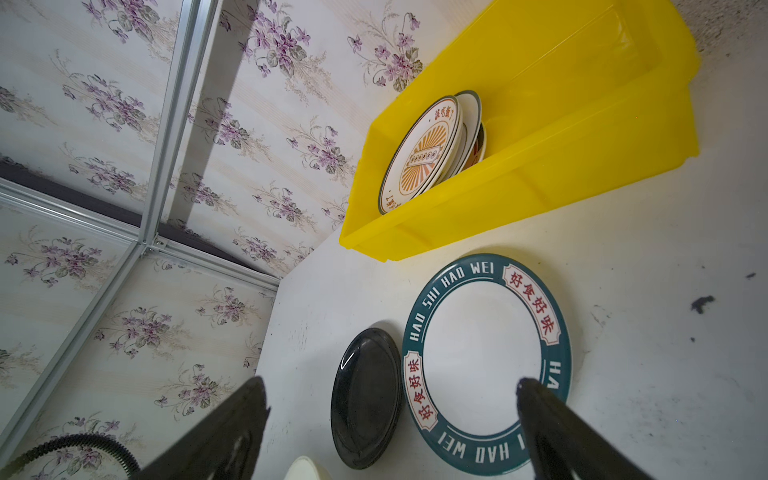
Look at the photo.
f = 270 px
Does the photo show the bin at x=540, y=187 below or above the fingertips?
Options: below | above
above
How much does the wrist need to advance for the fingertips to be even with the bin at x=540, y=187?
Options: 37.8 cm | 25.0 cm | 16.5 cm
16.5 cm
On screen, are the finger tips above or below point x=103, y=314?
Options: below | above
below
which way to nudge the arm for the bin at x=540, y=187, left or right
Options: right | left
right
